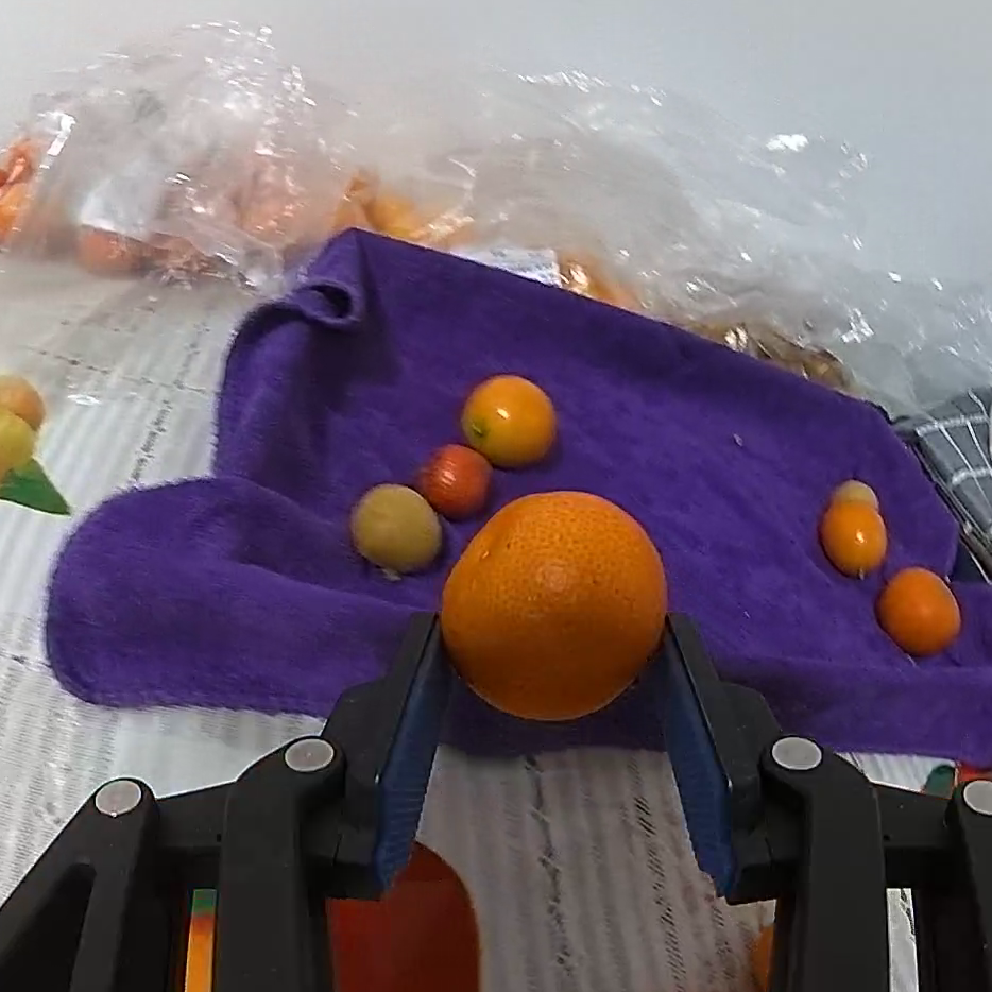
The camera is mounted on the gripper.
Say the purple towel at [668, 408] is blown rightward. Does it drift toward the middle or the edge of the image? the edge
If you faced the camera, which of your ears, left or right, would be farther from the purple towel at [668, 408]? right
